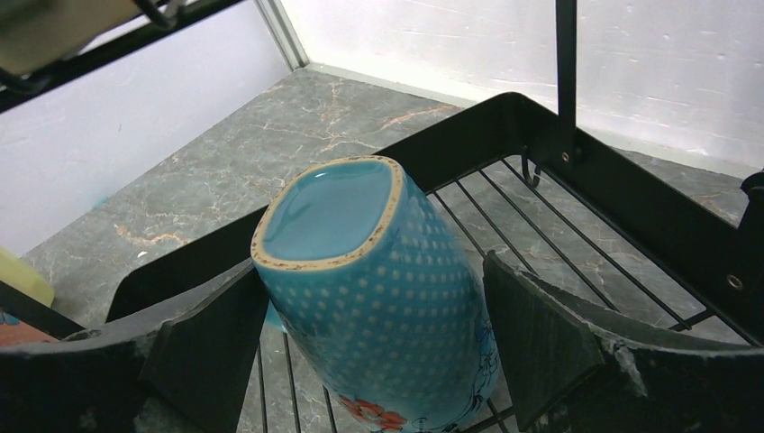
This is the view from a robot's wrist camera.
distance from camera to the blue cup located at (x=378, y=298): 11 centimetres
